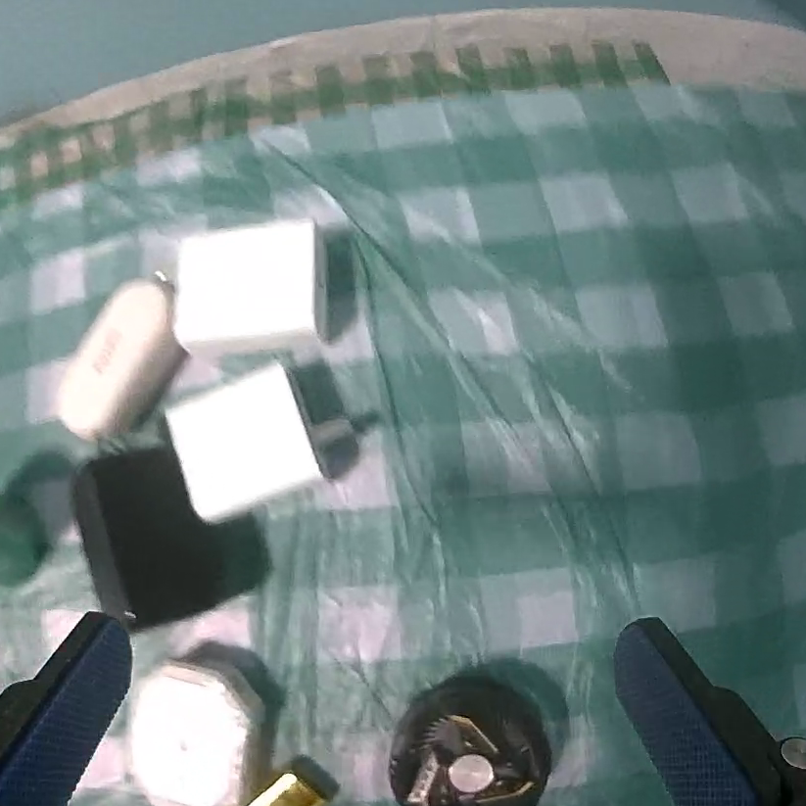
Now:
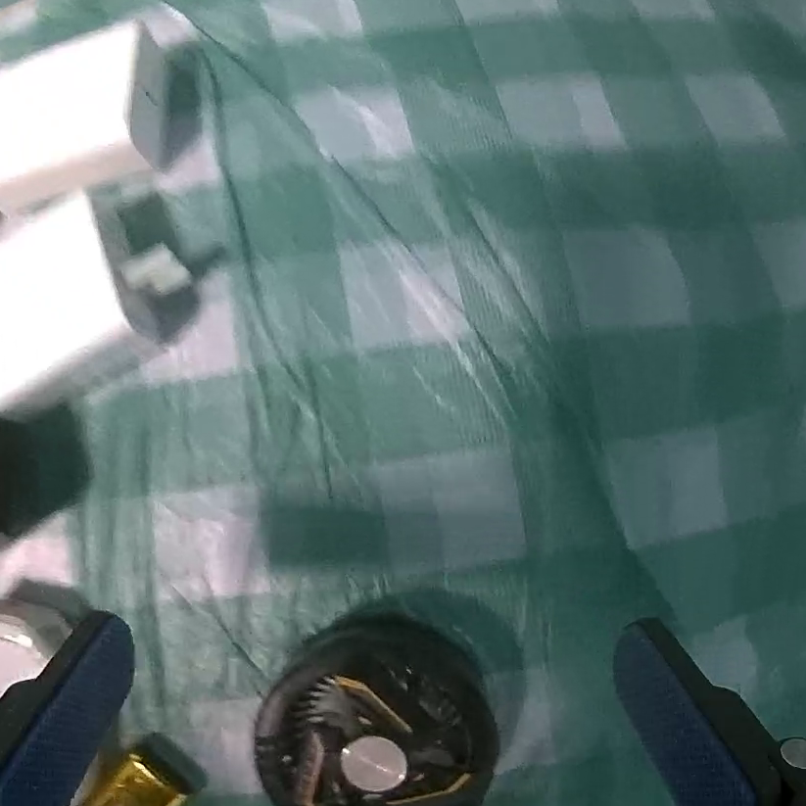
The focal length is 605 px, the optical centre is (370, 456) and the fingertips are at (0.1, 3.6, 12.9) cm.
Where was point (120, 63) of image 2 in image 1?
[305, 264]
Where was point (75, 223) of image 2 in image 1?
[276, 392]
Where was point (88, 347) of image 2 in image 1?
[288, 485]
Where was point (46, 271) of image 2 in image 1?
[253, 424]
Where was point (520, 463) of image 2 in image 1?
[575, 578]
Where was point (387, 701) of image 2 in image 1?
[484, 731]
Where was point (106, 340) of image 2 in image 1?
[301, 481]
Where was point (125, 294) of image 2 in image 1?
[316, 451]
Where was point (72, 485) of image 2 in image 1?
[255, 575]
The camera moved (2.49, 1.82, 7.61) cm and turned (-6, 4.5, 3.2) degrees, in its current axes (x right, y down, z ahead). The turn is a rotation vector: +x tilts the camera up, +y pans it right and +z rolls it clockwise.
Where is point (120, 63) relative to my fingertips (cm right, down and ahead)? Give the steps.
Match in image 1: (305, 264)
Lens distortion: too large to triangulate
Depth by eye ≈ 14.2 cm
Right of the camera ≈ -7.5 cm
Down from the camera ≈ -11.8 cm
From the fingertips = (right, down, depth) - fingertips = (-7.5, -11.8, 14.2) - (0.1, 3.6, 12.9) = (-7.6, -15.4, 1.3) cm
Between the fingers? no
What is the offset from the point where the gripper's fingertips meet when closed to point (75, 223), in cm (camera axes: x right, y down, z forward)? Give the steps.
Match in image 1: (276, 392)
Lens distortion: too large to triangulate
Depth by eye ≈ 14.0 cm
Right of the camera ≈ -7.9 cm
Down from the camera ≈ -6.2 cm
From the fingertips = (right, down, depth) - fingertips = (-7.9, -6.2, 14.0) - (0.1, 3.6, 12.9) = (-8.0, -9.8, 1.1) cm
Between the fingers? no
